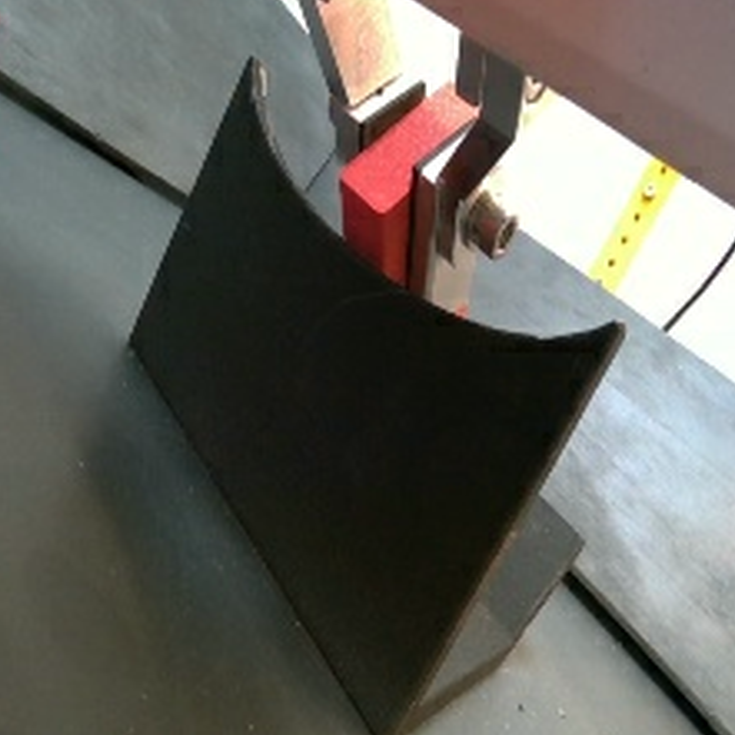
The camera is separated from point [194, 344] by fifteen centimetres.
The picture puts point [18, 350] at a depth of twelve centimetres.
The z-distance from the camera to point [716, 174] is six centimetres.
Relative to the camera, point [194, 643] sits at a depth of nine centimetres.
